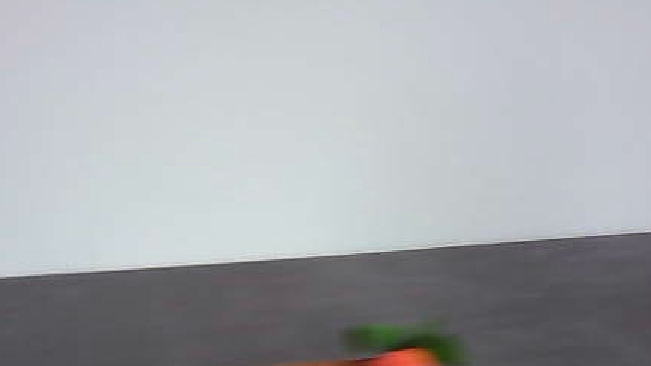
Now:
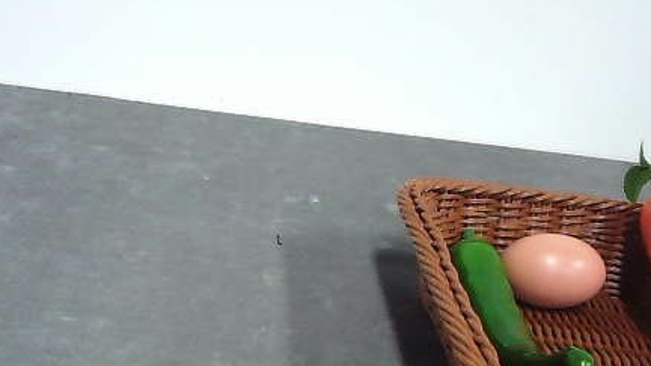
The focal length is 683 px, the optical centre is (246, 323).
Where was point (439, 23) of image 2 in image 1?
[186, 167]
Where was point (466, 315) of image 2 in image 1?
out of view
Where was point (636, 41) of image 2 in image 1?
[362, 155]
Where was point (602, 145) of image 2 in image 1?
[356, 242]
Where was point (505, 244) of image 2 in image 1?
out of view
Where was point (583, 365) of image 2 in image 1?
out of view
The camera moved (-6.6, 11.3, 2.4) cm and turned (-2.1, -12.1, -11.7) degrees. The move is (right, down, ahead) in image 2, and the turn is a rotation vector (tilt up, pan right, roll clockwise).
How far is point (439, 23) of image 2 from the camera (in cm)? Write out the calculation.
In image 1: (186, 167)
Lens distortion: small
With the camera's turn undone = (186, 167) rotated by (2.1, 12.1, 11.7) degrees = (366, 145)
Disparity in y = 145 - 23 = 122 px
Pixels from centre = 145 - 323 = -178 px
Depth = (focal length * move down - pixels from centre * move ahead) / disparity = (683 * 11.3 - (-178) * 2.4) / 122 = (7717.9 - (-427.2)) / 122 = 8145.1 / 122 = 66.8 cm
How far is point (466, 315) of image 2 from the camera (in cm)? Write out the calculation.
In image 1: out of view, so can't triangulate
Depth ~ 29.1 cm
